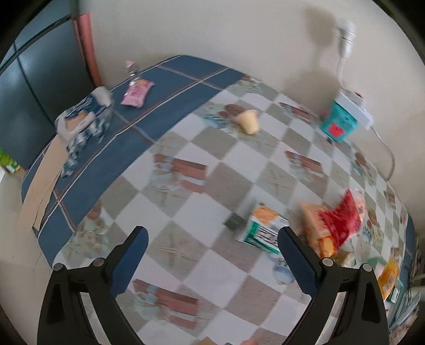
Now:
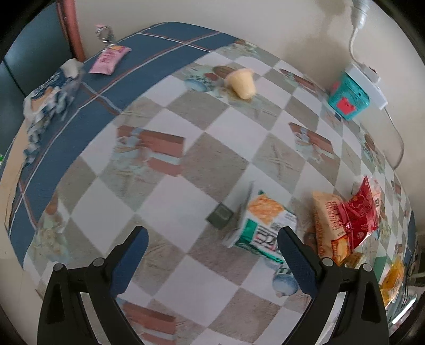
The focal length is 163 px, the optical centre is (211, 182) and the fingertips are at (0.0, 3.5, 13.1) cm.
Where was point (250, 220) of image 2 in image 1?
[254, 222]
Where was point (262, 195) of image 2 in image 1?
[263, 206]
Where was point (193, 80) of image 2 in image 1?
[210, 118]
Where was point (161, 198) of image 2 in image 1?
[190, 208]
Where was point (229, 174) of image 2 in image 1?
[239, 192]
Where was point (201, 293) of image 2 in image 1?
[219, 278]
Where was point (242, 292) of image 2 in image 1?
[251, 279]
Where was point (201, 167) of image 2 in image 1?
[219, 187]
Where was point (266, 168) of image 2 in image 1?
[266, 187]
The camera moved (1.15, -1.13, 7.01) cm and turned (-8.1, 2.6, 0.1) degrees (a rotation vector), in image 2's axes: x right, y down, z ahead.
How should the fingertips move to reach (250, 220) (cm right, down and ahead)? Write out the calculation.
In image 1: (254, 222)
Lens distortion: small
Without the rotation = (254, 222) rotated by (8.1, -2.6, -0.1) degrees = (245, 198)
Parallax in y = 198 - 220 = -22 px
Pixels from centre = 198 - 182 = 16 px
Depth = (focal length · move down - pixels from centre · move ahead) / parallax = (163 · (-1.13) - 16 · 7.01) / (-22) = (-184.19 - 112.16) / (-22) = -296.35 / (-22) = 13.5 cm
Right of the camera ≈ 3.3 cm
Down from the camera ≈ 3.3 cm
From the fingertips = (right, down, depth) - fingertips = (3.3, 3.3, 13.5) - (0.0, 3.5, 13.1) = (3.3, -0.2, 0.4) cm
Is that point where the fingertips would close? maybe
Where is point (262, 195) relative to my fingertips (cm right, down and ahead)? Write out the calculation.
In image 1: (263, 206)
Lens distortion: small
Without the rotation = (263, 206) rotated by (8.1, -2.6, -0.1) degrees = (254, 183)
Parallax in y = 183 - 195 = -12 px
Pixels from centre = 183 - 182 = 1 px
Depth = (focal length · move down - pixels from centre · move ahead) / parallax = (163 · (-1.13) - 1 · 7.01) / (-12) = (-184.19 - 7.01) / (-12) = -191.2 / (-12) = 15.9 cm
Right of the camera = (x - centre x) · depth / focal length = (262 - 211) · 15.9 / 163 = 5.0 cm
Down from the camera = (y - centre y) · depth / focal length = (195 - 182) · 15.9 / 163 = 1.3 cm
From the fingertips = (right, down, depth) - fingertips = (5.0, 1.3, 15.9) - (0.0, 3.5, 13.1) = (5.0, -2.2, 2.8) cm
Is that point where the fingertips would close? no
